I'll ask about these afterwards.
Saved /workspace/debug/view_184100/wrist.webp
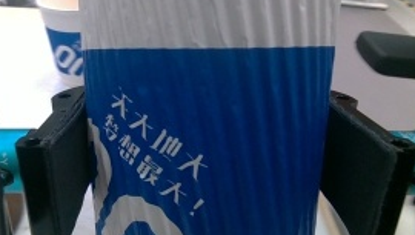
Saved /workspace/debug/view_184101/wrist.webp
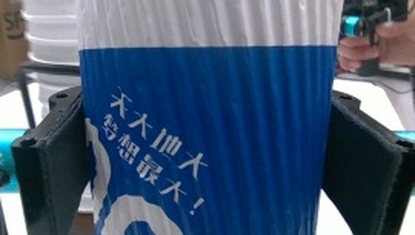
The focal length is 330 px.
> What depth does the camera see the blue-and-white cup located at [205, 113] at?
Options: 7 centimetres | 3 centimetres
7 centimetres
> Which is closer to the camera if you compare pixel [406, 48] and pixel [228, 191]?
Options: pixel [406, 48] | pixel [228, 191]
pixel [228, 191]
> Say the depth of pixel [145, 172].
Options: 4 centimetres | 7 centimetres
7 centimetres
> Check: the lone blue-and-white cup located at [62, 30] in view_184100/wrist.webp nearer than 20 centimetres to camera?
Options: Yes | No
No
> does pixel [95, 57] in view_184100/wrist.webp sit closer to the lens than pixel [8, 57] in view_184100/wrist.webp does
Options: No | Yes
Yes
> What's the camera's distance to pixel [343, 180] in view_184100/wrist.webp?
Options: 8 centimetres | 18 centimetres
8 centimetres
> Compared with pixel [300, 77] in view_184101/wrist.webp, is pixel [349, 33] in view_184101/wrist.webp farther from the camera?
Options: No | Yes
Yes
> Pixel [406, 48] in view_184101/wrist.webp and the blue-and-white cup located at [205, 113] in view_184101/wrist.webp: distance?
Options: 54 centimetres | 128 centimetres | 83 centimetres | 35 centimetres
35 centimetres
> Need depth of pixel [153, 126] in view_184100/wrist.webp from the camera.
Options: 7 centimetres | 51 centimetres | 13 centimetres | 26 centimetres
7 centimetres
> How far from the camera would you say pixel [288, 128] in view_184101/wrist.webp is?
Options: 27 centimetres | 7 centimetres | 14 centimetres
7 centimetres
